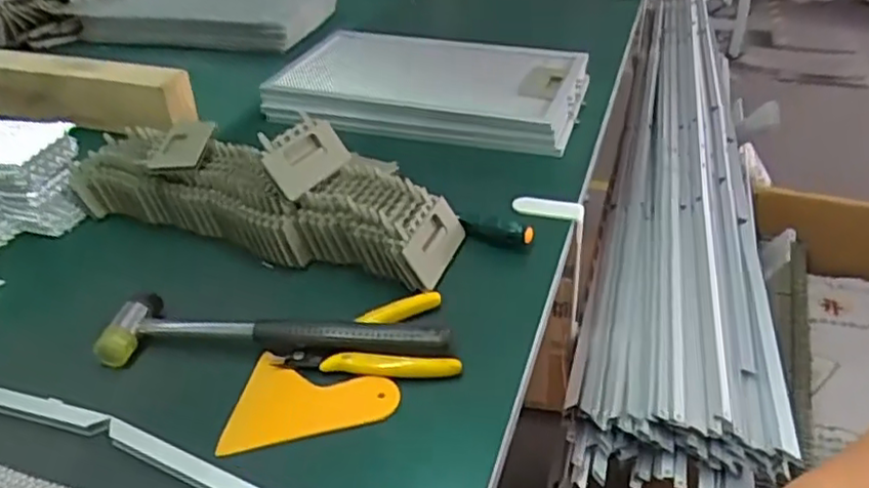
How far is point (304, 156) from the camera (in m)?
0.560
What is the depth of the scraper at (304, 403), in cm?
43.8
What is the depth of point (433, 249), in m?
0.549
